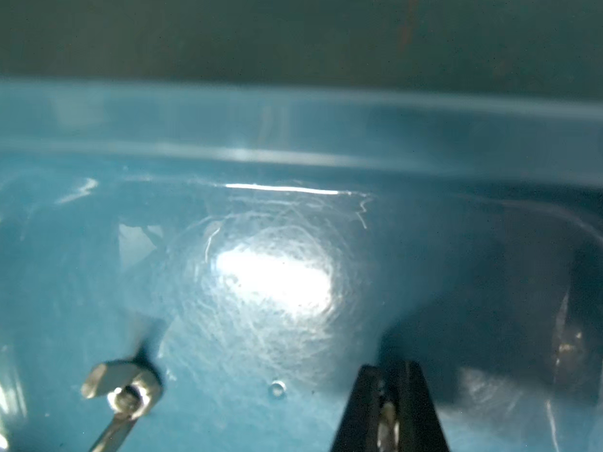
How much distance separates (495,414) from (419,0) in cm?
11.7

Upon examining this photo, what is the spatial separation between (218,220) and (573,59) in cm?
11.1

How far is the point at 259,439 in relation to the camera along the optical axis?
0.401 feet

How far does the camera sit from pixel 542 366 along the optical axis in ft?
0.28

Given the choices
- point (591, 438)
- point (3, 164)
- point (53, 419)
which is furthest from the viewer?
point (53, 419)

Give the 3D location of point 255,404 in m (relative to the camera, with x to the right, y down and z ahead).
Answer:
(-0.014, 0.057, 0.120)

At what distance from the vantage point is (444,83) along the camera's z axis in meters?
0.08

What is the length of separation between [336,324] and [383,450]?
0.04 m

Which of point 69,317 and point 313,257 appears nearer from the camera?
point 313,257

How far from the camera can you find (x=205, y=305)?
4.59 inches

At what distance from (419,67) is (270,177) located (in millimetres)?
52

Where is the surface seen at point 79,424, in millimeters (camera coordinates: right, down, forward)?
(-80, 68, 144)

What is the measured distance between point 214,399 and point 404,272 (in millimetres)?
79

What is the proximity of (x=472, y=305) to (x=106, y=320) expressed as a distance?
12.2 cm

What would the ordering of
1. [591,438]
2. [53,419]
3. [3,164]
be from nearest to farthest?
[591,438], [3,164], [53,419]

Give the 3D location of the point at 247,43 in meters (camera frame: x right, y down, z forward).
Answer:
(-0.015, -0.050, 0.098)

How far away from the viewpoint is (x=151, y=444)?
5.35 inches

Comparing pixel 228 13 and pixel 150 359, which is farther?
pixel 150 359

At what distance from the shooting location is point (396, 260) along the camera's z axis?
0.09 meters

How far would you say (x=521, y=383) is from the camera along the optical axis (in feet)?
0.29

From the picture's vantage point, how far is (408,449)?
0.06 meters

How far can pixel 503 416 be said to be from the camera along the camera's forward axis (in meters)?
0.09

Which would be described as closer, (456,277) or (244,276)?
(456,277)
